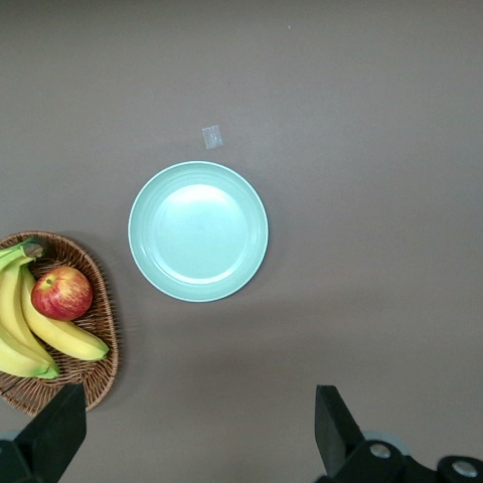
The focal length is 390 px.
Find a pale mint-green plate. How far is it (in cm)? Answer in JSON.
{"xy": [197, 230], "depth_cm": 56.7}
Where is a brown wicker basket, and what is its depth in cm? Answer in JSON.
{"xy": [27, 394], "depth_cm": 58.6}
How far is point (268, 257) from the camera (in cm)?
57.0
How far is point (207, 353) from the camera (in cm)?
58.5
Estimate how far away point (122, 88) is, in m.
0.565
